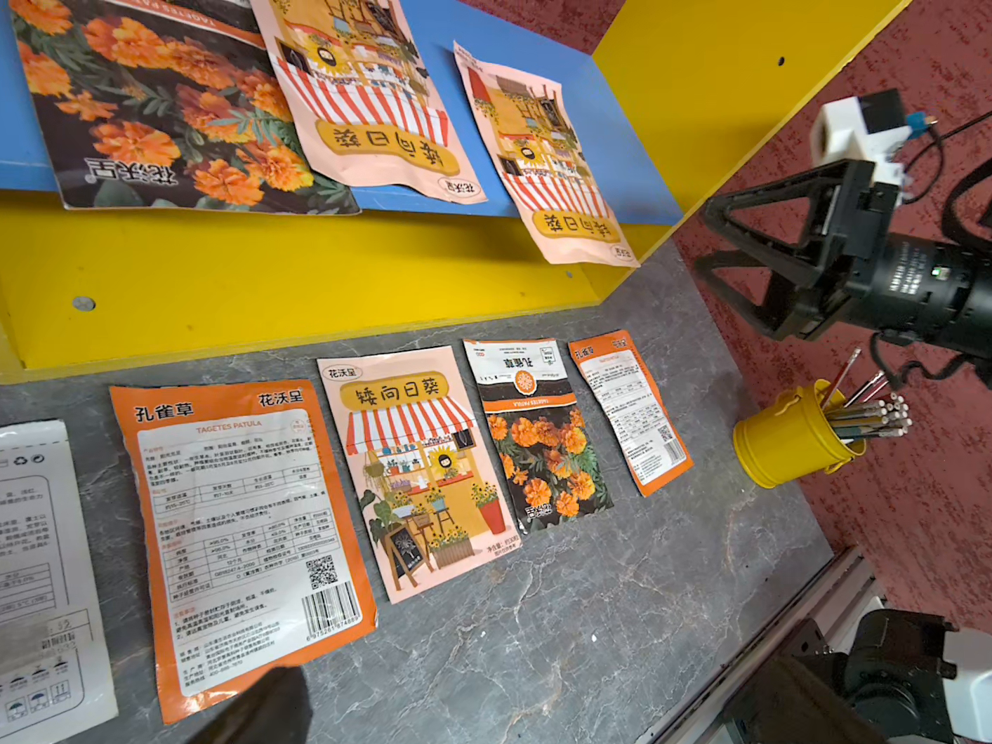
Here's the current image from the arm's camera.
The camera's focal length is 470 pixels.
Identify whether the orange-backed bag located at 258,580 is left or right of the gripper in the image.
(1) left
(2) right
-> (1) left
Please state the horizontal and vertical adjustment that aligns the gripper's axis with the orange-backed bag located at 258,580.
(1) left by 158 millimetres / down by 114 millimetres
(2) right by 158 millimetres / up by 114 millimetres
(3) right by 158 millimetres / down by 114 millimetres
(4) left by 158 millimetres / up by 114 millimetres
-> (1) left by 158 millimetres / down by 114 millimetres
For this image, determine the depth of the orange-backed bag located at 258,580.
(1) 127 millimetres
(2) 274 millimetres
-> (2) 274 millimetres
